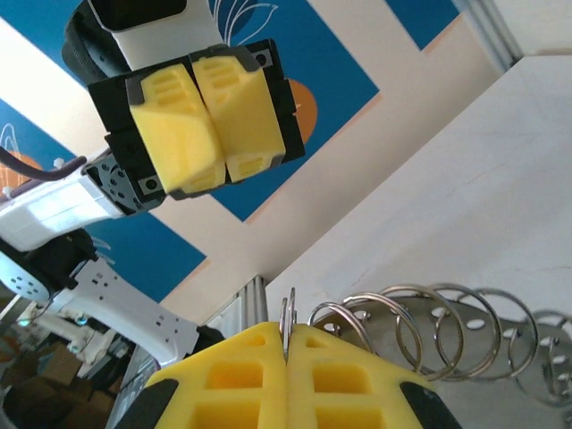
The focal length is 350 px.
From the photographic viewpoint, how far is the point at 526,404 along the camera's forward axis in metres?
0.29

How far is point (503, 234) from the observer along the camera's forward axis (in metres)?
0.44

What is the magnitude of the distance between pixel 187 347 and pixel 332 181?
18.10 inches

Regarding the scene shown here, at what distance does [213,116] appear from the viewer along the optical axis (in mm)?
113

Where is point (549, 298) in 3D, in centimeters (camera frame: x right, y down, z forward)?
(26.7, 8.5, 35.1)

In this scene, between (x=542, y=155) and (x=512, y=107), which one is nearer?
(x=542, y=155)

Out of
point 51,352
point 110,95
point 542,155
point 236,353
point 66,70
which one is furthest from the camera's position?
point 51,352

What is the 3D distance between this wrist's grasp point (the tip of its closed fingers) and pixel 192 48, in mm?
156

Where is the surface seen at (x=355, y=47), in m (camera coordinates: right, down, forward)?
(0.140, -0.328, 0.688)

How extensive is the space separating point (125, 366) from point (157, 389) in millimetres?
1488

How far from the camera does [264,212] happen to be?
2.640 feet

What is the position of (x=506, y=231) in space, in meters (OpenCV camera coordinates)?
(0.280, 0.021, 0.439)

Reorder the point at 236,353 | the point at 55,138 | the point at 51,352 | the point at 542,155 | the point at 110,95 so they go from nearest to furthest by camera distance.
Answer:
the point at 236,353, the point at 110,95, the point at 542,155, the point at 55,138, the point at 51,352

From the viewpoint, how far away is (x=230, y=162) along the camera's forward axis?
0.12 meters

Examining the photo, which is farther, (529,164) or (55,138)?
(55,138)

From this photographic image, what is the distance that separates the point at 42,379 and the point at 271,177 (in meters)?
2.68

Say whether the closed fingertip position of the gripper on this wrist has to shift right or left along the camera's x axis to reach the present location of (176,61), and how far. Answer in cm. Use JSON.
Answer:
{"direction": "left", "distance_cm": 5.5}

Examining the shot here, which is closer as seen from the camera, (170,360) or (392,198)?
(170,360)

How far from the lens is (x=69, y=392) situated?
2528mm

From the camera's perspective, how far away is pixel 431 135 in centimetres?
77.7

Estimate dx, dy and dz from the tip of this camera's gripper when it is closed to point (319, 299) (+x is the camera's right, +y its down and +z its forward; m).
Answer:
(0.062, 0.119, 0.533)

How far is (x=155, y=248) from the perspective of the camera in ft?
2.67

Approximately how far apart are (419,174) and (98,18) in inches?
23.91

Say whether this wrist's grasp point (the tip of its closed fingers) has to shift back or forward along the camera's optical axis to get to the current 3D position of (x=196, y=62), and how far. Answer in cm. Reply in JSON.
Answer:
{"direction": "forward", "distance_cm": 6.1}

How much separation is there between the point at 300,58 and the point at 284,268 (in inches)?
18.85

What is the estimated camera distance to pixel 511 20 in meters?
0.65

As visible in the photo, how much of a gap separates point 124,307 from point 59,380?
265.7 centimetres
